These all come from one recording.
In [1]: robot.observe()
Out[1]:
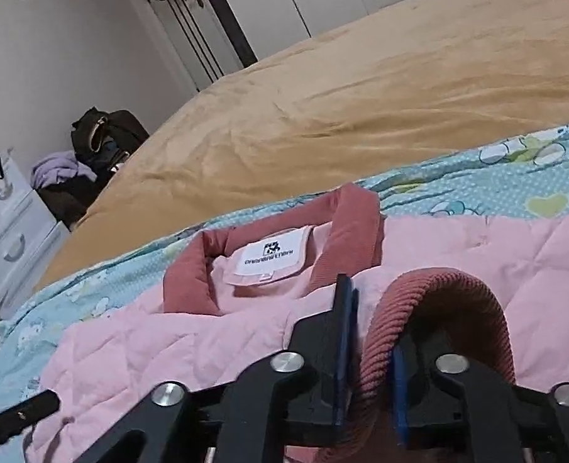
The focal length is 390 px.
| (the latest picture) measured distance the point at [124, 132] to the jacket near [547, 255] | 227.6 cm |
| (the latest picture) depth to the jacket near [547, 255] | 17.4 cm |
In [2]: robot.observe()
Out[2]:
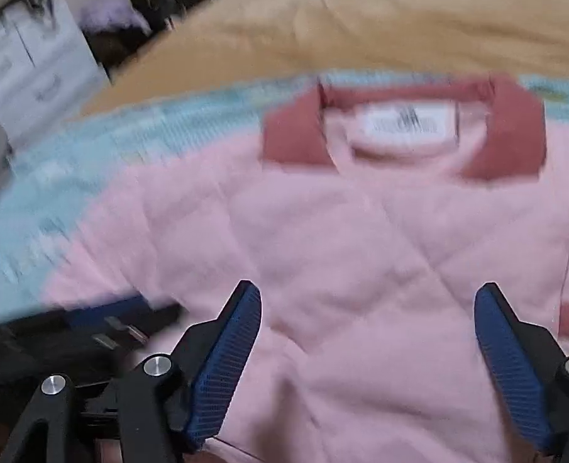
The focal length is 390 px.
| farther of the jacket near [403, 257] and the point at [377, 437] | The jacket near [403, 257] |
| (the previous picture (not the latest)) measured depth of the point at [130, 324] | 31.6 cm |
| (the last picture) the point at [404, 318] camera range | 14.4 cm |
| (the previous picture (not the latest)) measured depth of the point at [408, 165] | 40.0 cm |
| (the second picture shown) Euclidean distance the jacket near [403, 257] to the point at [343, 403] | 6.6 cm |
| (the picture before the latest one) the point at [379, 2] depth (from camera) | 201.0 cm |
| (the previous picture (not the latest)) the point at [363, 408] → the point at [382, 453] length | 5.8 cm |
